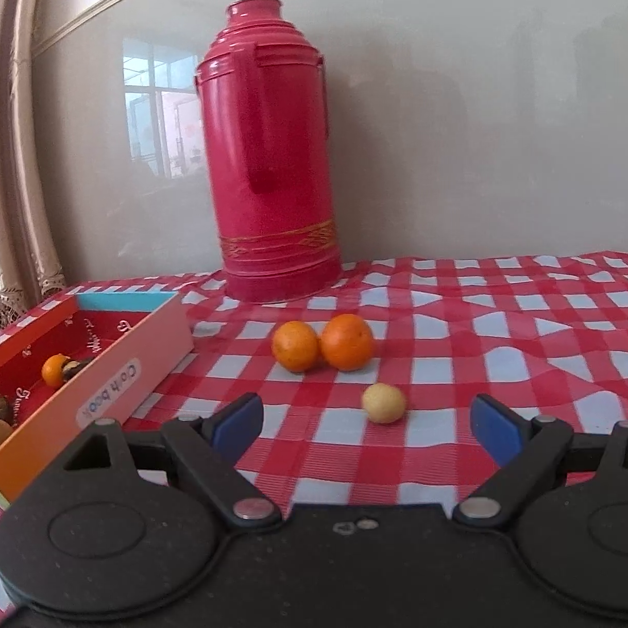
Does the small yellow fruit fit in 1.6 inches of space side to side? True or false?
True

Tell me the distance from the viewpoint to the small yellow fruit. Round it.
8 inches

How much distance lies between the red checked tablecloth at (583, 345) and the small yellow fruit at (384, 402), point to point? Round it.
6 inches

